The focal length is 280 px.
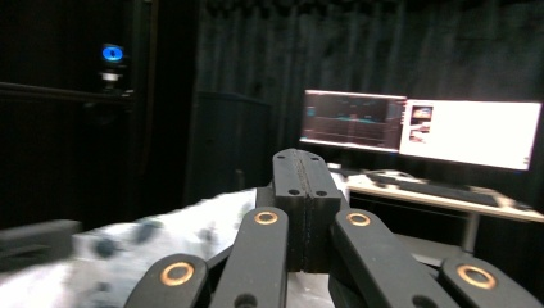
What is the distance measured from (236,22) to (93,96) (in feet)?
4.585

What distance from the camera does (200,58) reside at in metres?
2.350

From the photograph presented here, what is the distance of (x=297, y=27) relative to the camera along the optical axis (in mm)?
2061

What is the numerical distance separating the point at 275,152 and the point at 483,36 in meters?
1.507

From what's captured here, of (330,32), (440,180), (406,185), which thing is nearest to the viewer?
(406,185)

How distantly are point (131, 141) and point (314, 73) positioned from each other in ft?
4.298

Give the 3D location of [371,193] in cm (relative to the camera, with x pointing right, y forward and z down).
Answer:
(49.7, 137.2, 18.9)

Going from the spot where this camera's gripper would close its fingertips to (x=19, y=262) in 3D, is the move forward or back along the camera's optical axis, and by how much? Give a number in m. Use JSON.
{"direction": "forward", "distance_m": 0.065}

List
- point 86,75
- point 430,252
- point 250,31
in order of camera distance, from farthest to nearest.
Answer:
point 250,31 → point 430,252 → point 86,75

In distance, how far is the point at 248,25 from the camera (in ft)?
7.210

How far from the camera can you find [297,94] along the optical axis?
208.6cm

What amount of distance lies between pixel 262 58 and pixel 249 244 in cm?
224.7

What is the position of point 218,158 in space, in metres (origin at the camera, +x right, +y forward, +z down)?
(-0.301, 1.615, 0.021)

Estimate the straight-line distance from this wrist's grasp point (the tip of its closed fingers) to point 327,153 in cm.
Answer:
191.3

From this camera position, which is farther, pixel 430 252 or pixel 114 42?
pixel 430 252

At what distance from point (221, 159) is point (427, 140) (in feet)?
3.894

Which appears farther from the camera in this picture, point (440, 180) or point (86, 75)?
point (440, 180)

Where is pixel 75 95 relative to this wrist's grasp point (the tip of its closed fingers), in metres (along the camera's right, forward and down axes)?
(-0.808, 1.015, -0.250)

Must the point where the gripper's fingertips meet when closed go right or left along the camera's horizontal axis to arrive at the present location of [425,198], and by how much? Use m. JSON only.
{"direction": "right", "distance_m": 0.717}

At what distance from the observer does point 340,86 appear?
6.413 feet

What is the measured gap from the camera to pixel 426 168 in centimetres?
176.6

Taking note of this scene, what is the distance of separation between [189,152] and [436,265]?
5.116 ft

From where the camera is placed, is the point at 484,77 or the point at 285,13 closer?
the point at 484,77

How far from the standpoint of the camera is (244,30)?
220.9cm

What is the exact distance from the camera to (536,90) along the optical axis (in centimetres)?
157.5

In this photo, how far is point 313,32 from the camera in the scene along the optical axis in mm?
2015

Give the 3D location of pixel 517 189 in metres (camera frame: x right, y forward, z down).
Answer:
(1.442, 1.612, 0.201)
